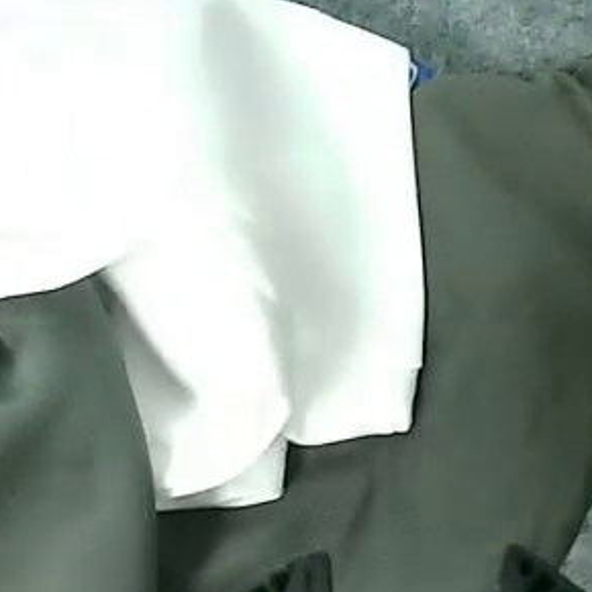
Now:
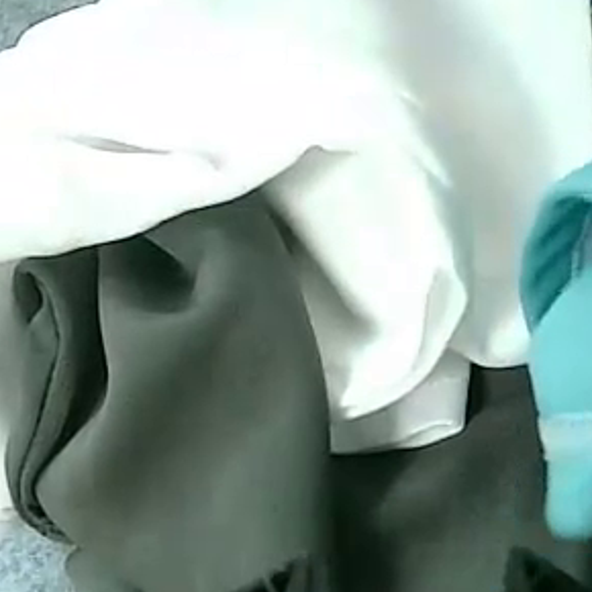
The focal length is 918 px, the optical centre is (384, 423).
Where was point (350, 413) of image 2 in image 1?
[176, 492]
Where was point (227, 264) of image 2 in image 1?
[50, 344]
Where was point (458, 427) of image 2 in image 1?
[276, 494]
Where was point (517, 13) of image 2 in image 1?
[339, 85]
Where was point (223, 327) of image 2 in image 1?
[48, 416]
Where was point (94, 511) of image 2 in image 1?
out of view
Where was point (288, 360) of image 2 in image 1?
[115, 446]
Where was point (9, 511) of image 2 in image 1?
out of view
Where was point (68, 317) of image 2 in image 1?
out of view
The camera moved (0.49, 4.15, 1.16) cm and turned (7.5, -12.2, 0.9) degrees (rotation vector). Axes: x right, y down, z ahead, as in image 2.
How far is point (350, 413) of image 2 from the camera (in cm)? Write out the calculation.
Match in image 1: (176, 492)
Lens distortion: small
Without the rotation = (176, 492) rotated by (-7.5, 12.2, -0.9) degrees = (375, 614)
Disparity in y = 614 - 413 = 201 px
Pixels from centre = 614 - 423 = 191 px
Depth = (focal length · move down - pixels from centre · move ahead) / disparity = (918 · 4.15 - 191 · 1.16) / 201 = (3809.7 - 221.56) / 201 = 3588.14 / 201 = 17.9 cm
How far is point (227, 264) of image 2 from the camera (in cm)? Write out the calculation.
Match in image 1: (50, 344)
Lens distortion: small
Without the rotation = (50, 344) rotated by (-7.5, 12.2, -0.9) degrees = (259, 469)
Disparity in y = 469 - 264 = 205 px
Pixels from centre = 469 - 423 = 46 px
Depth = (focal length · move down - pixels from centre · move ahead) / disparity = (918 · 4.15 - 46 · 1.16) / 205 = (3809.7 - 53.36) / 205 = 3756.34 / 205 = 18.3 cm
